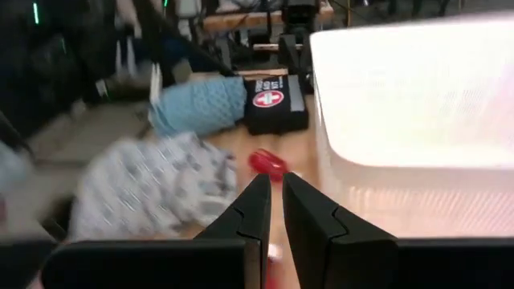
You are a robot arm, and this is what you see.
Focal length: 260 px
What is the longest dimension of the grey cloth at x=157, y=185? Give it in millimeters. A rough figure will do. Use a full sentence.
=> The length of the grey cloth at x=157, y=185 is about 231mm.
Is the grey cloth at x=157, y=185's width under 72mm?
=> No.
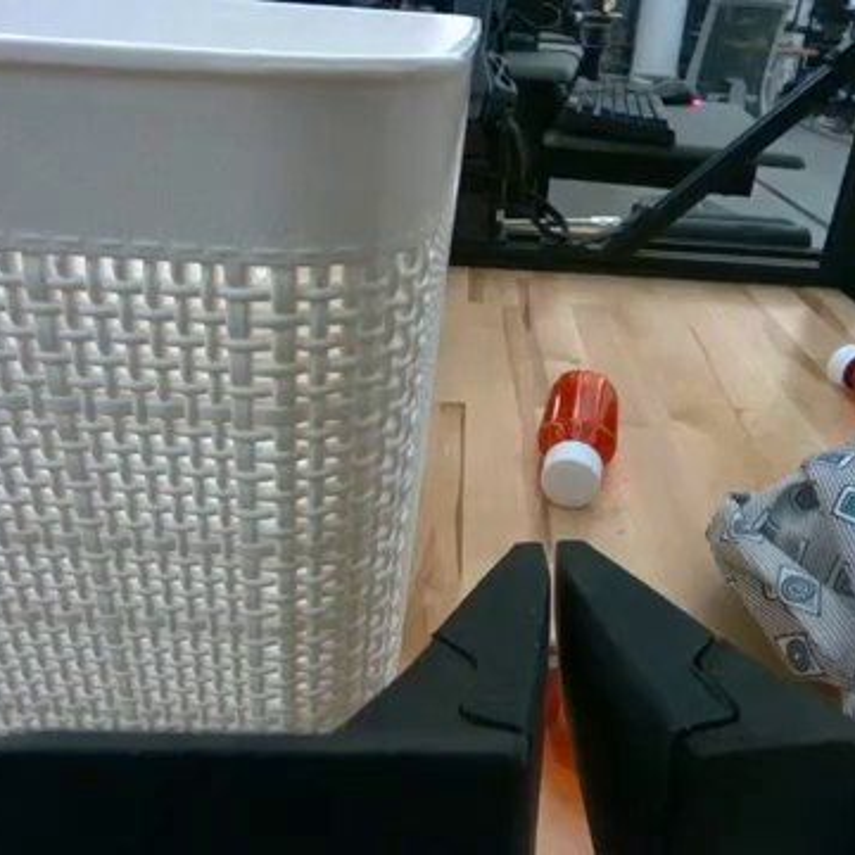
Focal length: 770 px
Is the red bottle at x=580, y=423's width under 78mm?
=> Yes.
